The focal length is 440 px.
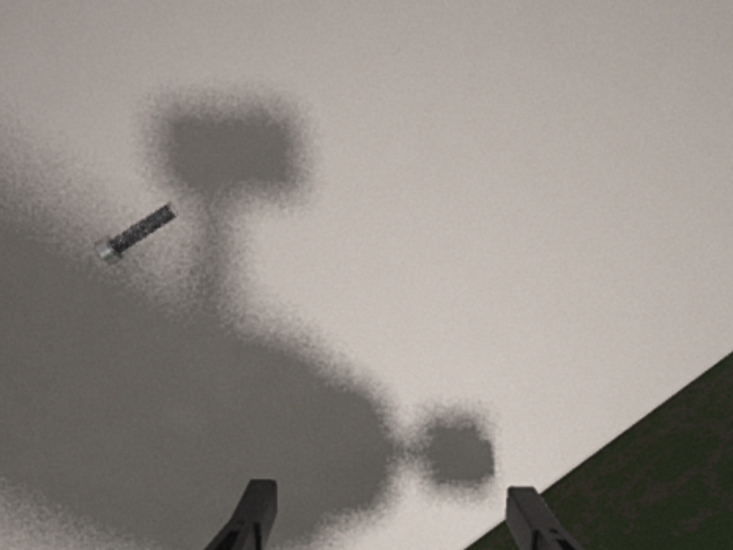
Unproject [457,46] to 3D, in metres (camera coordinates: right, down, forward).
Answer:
(0.046, -0.114, 0.237)

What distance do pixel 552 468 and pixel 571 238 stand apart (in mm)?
103

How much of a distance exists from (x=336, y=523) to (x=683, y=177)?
0.222 meters

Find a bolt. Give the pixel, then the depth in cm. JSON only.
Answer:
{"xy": [133, 235], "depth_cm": 20.4}

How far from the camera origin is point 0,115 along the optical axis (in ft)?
0.764

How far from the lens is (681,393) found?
1.001 m

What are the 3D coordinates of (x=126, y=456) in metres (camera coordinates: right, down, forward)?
(-0.105, 0.080, 0.186)

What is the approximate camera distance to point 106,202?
219mm

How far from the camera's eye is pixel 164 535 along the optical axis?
0.177 m

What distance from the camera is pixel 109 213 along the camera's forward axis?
21.7 cm

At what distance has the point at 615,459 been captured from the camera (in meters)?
0.899

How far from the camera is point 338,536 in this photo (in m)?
0.175

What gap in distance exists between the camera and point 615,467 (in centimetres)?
86.7
